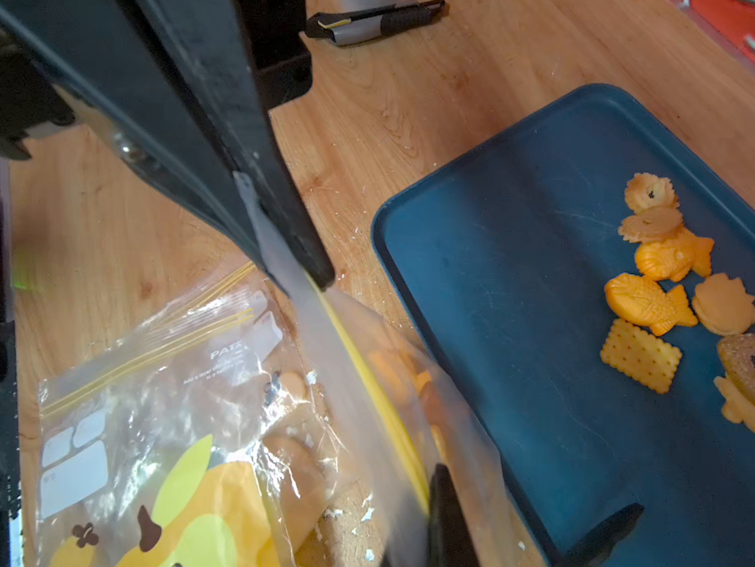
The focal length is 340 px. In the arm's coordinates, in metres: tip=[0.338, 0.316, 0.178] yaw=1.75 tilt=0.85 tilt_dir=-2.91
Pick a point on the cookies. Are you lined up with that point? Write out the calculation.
Cookies: pixel (678, 294)
Where the gripper would land if it went straight down: (444, 457)
Offset right in the picture ≈ 0.173 m
Offset up in the picture ≈ 0.104 m
Picture right, in the arm's axes = (cos(yaw), sin(yaw)) = (cos(1.75), sin(1.75)) = (-0.178, 0.984)
Picture up, in the arm's axes = (-sin(yaw), cos(yaw)) = (-0.984, -0.178)
Move = offset right * picture right + offset up * picture up = 0.173 * (-0.178, 0.984) + 0.104 * (-0.984, -0.178) = (-0.133, 0.152) m
Target = tip + move = (0.338, 0.316) + (-0.133, 0.152) = (0.205, 0.468) m
Length of the move = sqrt((-0.133)^2 + 0.152^2) = 0.202 m
Lined up (within 0.02 m)? 0.202 >= 0.02, so no
